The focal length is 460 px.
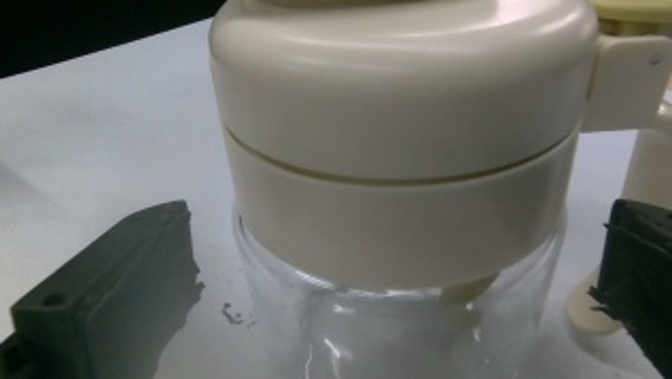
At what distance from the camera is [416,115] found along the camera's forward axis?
7.0 cm

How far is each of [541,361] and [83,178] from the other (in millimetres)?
246

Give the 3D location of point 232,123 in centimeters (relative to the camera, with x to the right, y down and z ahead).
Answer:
(-2.0, -1.3, 8.9)

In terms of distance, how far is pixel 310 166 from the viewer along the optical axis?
0.257 ft

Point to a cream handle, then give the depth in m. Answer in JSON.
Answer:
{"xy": [666, 149], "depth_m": 0.105}

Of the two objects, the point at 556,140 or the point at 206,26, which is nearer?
the point at 556,140

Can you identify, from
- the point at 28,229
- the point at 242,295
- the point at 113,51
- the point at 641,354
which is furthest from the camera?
the point at 113,51

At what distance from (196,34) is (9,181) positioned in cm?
26.0

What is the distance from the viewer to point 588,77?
87 mm

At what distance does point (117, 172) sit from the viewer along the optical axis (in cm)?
26.5

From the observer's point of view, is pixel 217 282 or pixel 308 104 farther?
pixel 217 282

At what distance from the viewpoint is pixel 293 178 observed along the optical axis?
0.08 metres

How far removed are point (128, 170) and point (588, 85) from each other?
0.24 m

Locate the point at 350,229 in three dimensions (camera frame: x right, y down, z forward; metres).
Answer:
(0.003, 0.007, 0.082)

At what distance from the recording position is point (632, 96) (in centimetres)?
9.5

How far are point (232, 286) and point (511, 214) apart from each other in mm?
132

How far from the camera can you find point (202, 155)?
274 millimetres

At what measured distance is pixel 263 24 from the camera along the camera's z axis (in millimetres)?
79
